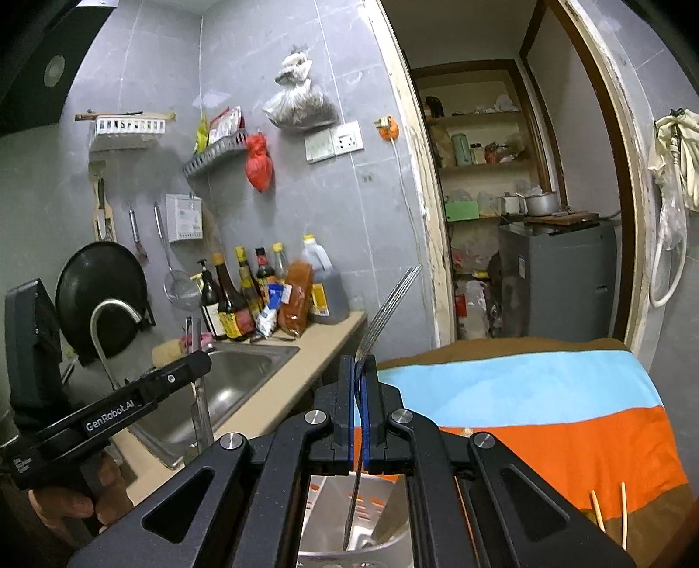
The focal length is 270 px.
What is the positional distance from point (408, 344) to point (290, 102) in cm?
78.6

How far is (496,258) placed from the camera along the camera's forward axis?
1473 mm

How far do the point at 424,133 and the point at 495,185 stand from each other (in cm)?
140.9

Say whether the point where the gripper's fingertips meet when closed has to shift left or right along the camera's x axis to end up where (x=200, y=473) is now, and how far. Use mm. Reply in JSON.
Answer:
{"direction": "left", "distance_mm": 41}

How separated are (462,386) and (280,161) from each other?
30.60 inches

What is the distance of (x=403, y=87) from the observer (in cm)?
55.8

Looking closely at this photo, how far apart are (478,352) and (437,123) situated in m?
1.807

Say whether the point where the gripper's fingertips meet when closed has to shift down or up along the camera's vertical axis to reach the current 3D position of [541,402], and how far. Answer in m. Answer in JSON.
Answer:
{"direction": "down", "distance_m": 0.112}

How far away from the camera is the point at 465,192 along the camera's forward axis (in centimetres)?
175.6

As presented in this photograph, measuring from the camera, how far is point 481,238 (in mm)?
1781

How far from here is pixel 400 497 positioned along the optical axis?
0.423 ft

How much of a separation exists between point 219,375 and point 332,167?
27.37 inches

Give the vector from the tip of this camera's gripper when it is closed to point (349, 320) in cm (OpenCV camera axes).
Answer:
(-0.6, 3.7, 63.0)

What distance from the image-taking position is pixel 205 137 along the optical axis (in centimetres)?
70.8

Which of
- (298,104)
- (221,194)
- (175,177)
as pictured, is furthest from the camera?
(221,194)

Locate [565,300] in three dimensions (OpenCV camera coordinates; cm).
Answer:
(90.9, 2.5, 86.9)

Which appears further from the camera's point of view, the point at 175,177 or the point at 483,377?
the point at 175,177

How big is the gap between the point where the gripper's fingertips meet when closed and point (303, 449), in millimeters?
65

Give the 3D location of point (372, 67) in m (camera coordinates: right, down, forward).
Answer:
(0.060, -0.641, 0.552)

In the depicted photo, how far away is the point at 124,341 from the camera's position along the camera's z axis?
542mm

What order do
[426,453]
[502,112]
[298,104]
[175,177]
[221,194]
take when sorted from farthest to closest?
[502,112]
[221,194]
[175,177]
[298,104]
[426,453]

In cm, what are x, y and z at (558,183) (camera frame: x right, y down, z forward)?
(137.2, -73.3, 126.8)

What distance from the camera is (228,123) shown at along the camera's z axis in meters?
0.669

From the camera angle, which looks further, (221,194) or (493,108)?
(493,108)

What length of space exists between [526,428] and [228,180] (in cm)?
105.6

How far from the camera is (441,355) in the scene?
469 millimetres
